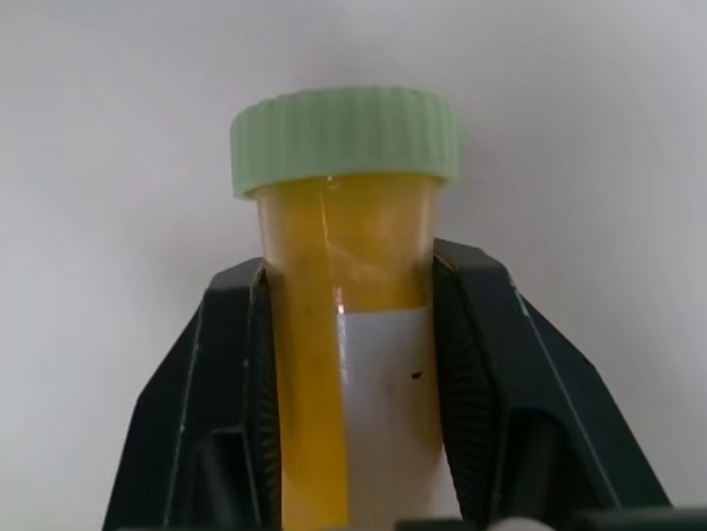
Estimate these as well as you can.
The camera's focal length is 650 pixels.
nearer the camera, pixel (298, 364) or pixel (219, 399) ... Pixel (219, 399)
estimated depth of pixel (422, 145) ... 8.6 cm
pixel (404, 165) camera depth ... 8.4 cm
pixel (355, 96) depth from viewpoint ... 8.3 cm
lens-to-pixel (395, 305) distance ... 8.7 cm
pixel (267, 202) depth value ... 8.8 cm
